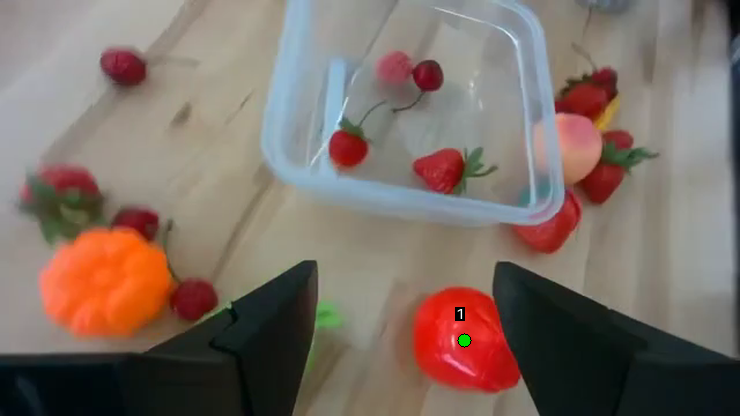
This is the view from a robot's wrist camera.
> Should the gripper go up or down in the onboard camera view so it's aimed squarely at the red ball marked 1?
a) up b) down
b
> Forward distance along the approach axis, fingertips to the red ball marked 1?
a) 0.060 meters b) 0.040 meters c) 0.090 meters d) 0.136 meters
a
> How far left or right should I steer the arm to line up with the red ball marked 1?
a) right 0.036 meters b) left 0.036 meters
a
